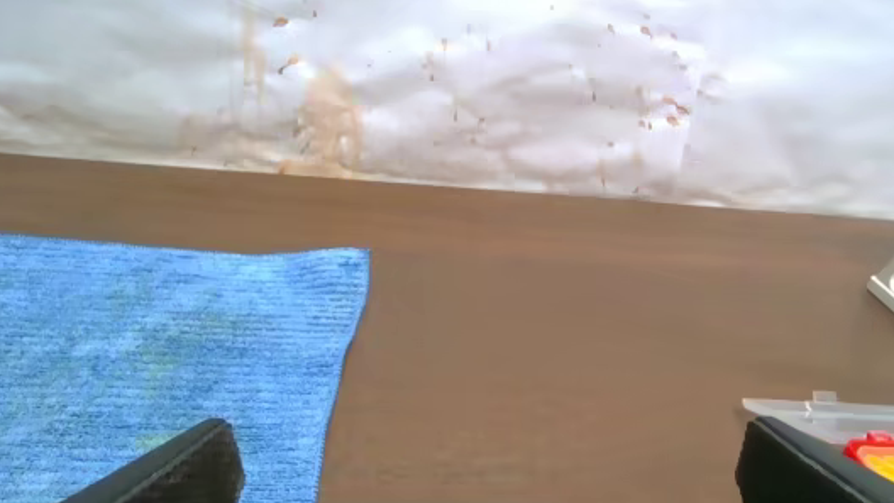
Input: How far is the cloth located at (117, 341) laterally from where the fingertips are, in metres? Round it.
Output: left 0.24
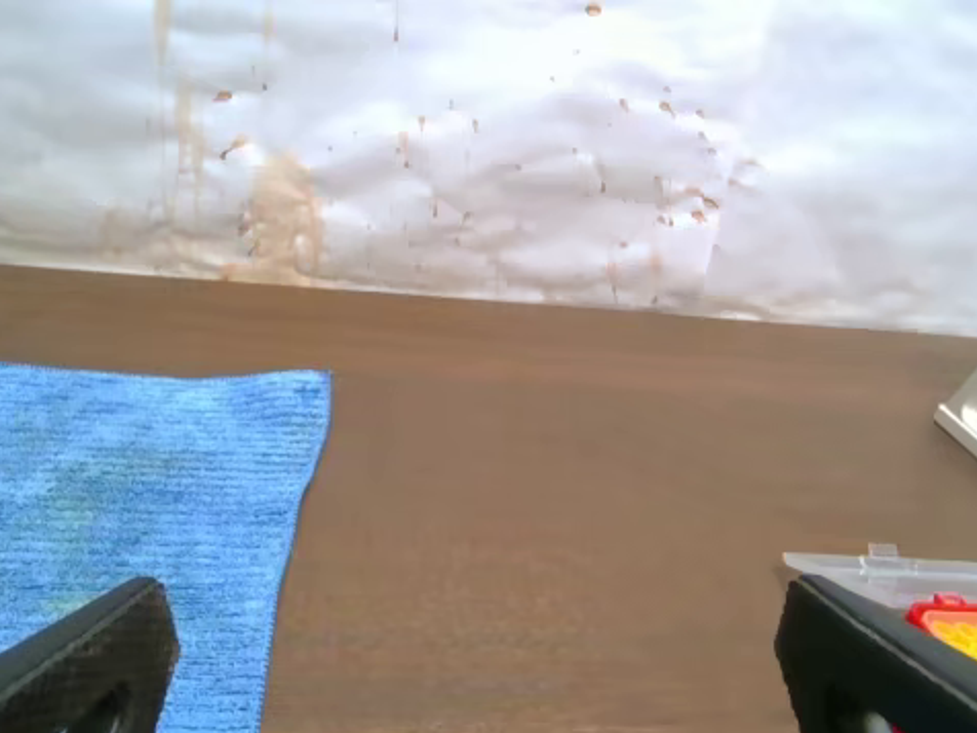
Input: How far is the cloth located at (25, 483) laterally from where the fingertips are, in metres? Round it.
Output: left 0.24
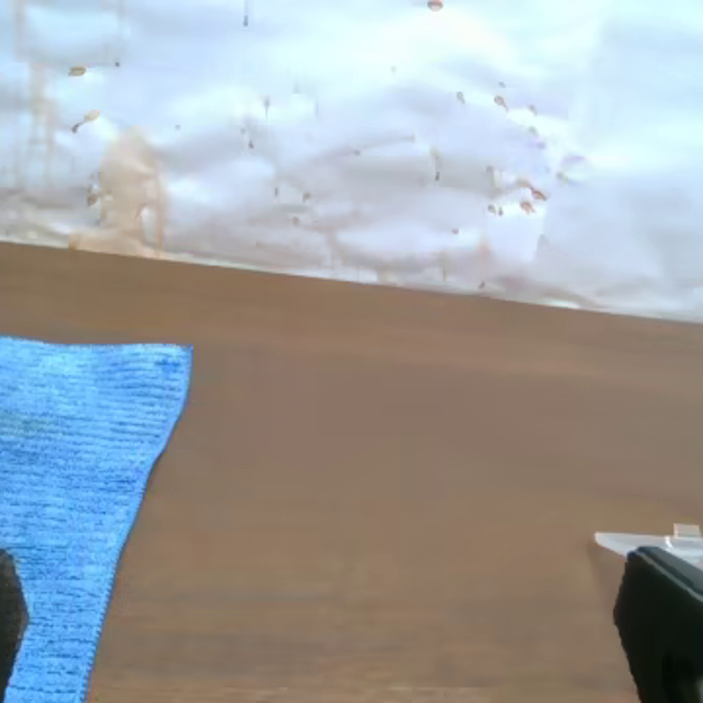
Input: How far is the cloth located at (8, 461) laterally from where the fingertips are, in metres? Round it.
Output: left 0.17
